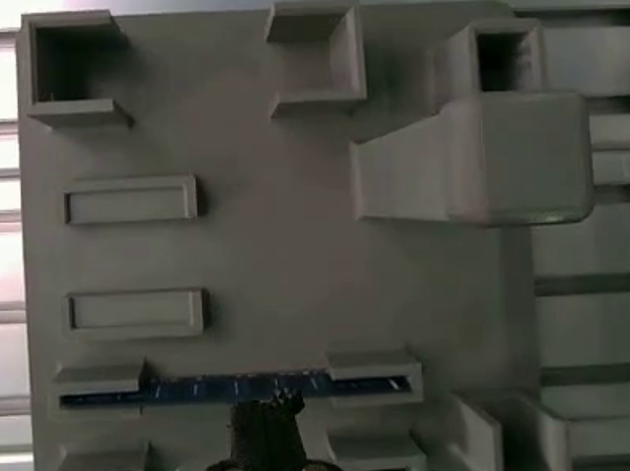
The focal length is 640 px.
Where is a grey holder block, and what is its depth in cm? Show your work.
Pixel: (502, 157)
Endpoints: (469, 97), (473, 223)
Apparent span = √((473 − 469)² + (223 − 97)²) = 126 px
True span ≈ 2.7 cm
Distance from the camera = focal length × true span ÷ apparent span = 640 × 2.7 ÷ 126 = 13.7 cm
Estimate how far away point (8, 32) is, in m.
0.278
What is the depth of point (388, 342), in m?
0.269
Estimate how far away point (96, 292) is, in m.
0.264
